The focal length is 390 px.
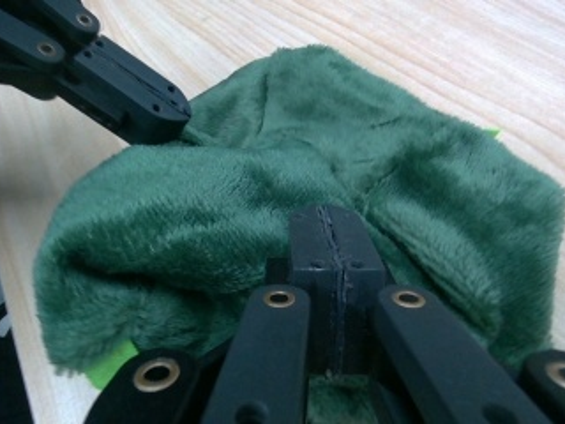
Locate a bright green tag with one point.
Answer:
(110, 366)

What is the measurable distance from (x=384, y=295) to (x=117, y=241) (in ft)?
0.200

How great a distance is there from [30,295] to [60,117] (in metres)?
0.140

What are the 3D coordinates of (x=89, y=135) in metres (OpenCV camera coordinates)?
(-0.128, -0.051, 0.256)

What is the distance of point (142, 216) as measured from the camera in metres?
0.091

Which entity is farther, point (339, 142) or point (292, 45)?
point (292, 45)

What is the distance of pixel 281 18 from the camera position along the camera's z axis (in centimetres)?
28.8

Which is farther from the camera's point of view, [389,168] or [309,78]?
[309,78]

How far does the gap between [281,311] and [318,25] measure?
0.257 metres

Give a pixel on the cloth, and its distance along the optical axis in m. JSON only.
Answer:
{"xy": [313, 149], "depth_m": 0.127}

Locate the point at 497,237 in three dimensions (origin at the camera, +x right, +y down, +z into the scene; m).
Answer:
(0.062, 0.007, 0.109)

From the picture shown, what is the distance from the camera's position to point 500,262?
4.30 inches

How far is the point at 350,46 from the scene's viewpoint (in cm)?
25.2

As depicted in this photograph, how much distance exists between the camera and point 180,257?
0.298 feet

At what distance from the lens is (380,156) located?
0.399ft

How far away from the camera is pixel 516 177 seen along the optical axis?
4.52 inches

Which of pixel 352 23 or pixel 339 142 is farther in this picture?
pixel 352 23

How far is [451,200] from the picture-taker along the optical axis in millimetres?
114

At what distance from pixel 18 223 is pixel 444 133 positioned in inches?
8.96
